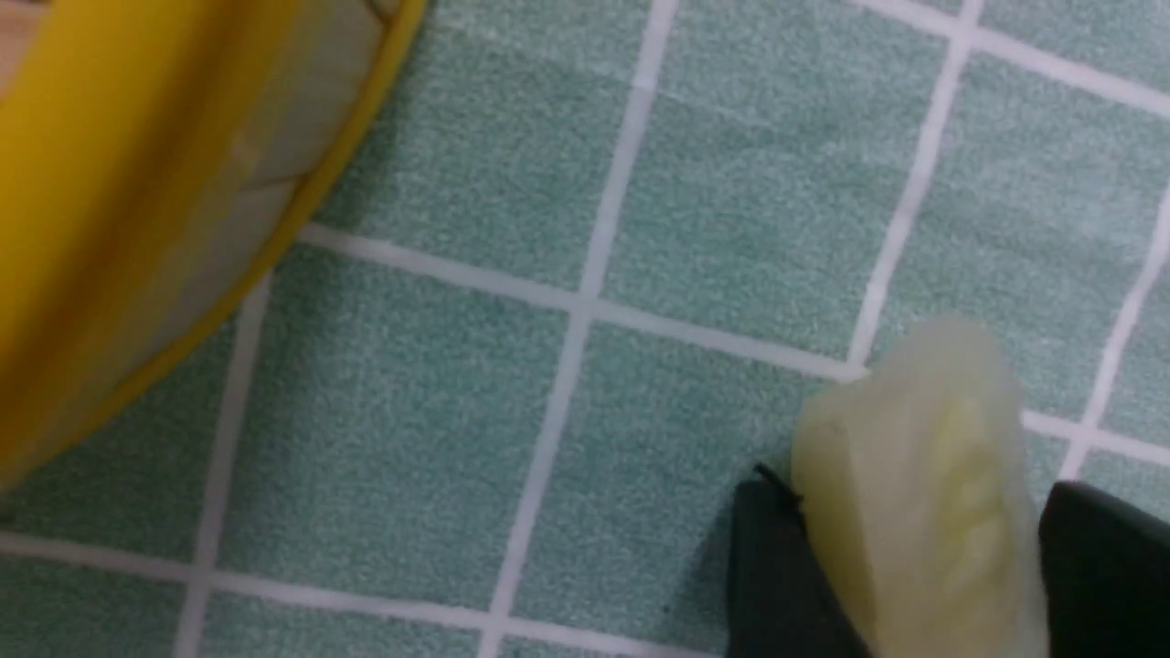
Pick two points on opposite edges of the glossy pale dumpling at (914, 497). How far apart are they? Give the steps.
True span ≈ 2.9 cm
Edge pixels: (805, 511), (1025, 484)
Span in pixels = √((1025 − 805)² + (511 − 484)²) = 222 px
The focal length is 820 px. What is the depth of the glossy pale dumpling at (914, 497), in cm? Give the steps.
Depth = focal length × true span ÷ span in pixels = 820 × 2.9 ÷ 222 = 10.7 cm
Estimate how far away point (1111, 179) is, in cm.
11.6
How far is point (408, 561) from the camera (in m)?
0.113
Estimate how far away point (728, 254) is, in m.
0.111
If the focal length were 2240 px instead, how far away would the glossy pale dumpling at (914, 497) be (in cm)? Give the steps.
Depth = focal length × true span ÷ span in pixels = 2240 × 2.9 ÷ 222 = 29.3 cm
